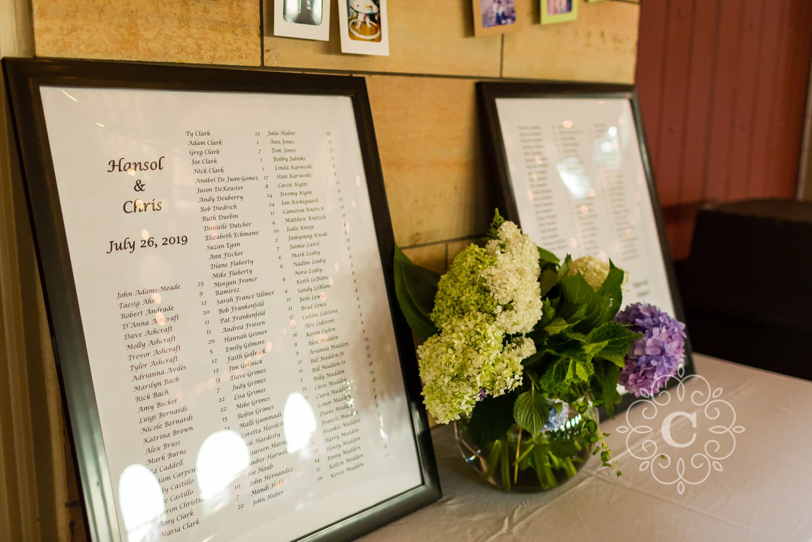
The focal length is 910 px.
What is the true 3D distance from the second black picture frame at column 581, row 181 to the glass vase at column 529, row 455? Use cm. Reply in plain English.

Straight-line distance, the second black picture frame at column 581, row 181 to the glass vase at column 529, row 455: 54.3 cm.

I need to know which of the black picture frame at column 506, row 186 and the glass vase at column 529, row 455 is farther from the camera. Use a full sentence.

For the black picture frame at column 506, row 186 versus the glass vase at column 529, row 455, the deeper object is the black picture frame.

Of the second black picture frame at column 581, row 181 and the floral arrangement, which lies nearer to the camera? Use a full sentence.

Looking at the second black picture frame at column 581, row 181 and the floral arrangement, the camera sits closer to the floral arrangement.

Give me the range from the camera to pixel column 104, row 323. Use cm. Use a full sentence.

The range from the camera to pixel column 104, row 323 is 103.8 cm.

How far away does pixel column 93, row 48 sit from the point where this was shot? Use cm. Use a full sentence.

The range from the camera to pixel column 93, row 48 is 107.6 cm.

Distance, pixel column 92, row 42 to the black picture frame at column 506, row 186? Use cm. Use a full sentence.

The straight-line distance between pixel column 92, row 42 and the black picture frame at column 506, row 186 is 66.6 cm.

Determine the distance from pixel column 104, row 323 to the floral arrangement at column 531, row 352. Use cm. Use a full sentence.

The floral arrangement at column 531, row 352 lies at a distance from pixel column 104, row 323 of about 51.6 cm.

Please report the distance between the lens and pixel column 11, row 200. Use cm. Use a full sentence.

From where the picture was taken, pixel column 11, row 200 is about 107.7 cm away.

